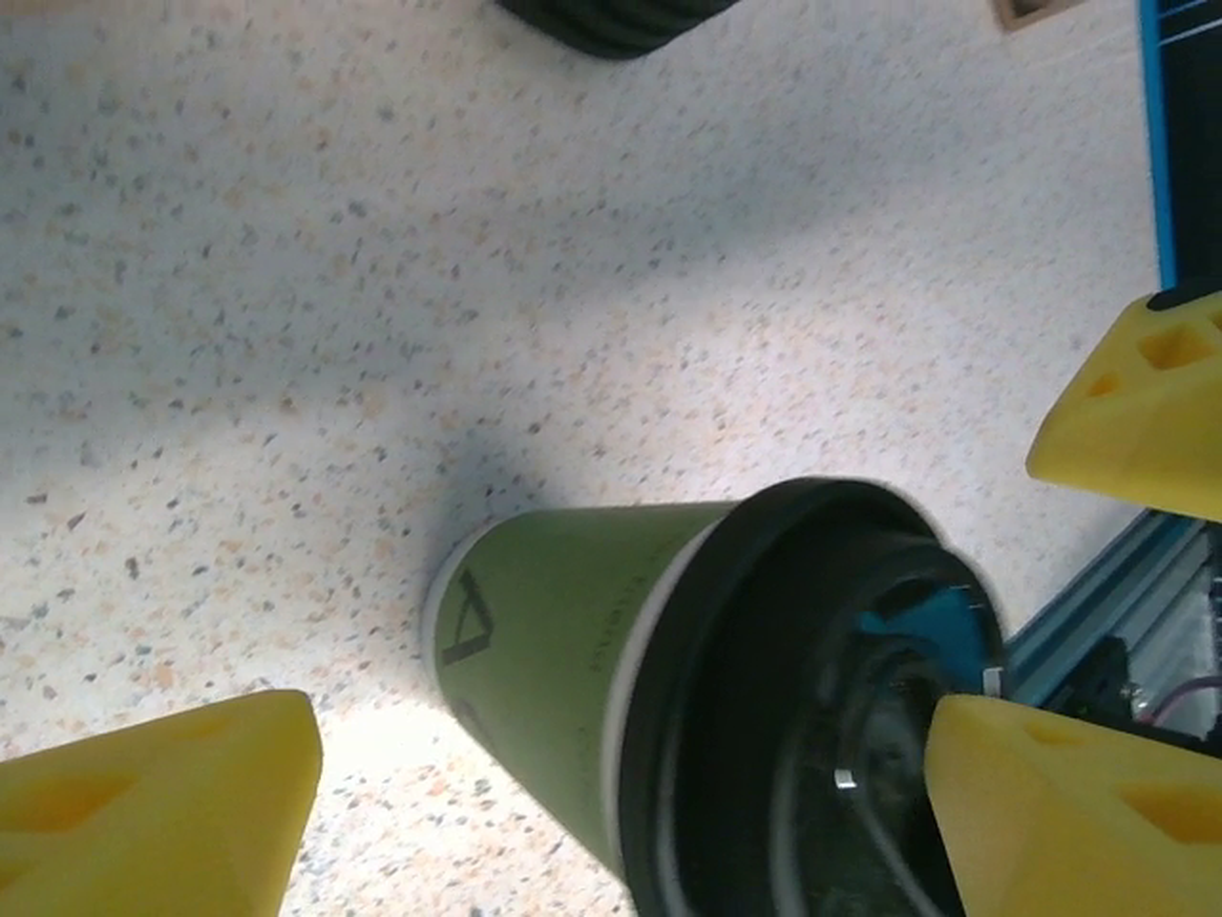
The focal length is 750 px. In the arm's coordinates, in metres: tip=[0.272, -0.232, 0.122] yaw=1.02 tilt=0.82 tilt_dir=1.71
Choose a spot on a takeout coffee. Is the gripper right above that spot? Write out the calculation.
Takeout coffee: at (575, 669)
Spot straight below the gripper: (331, 602)
Error right in the picture ≈ 0.014 m
Error up in the picture ≈ -0.001 m
Picture right, in the arm's axes = (cos(yaw), sin(yaw)) = (cos(1.02), sin(1.02)) = (0.523, 0.852)
Picture up, in the arm's axes = (-sin(yaw), cos(yaw)) = (-0.852, 0.523)
Move = error right · picture right + error up · picture up = 0.014 · (0.523, 0.852) + (-0.001) · (-0.852, 0.523) = (0.008, 0.011) m
New position = tip + move = (0.272, -0.232) + (0.008, 0.011) = (0.280, -0.221) m
Length of the move = √(0.008² + 0.011²) = 0.014 m
Lined up (within 0.02 m)? 0.014 < 0.02, so yes
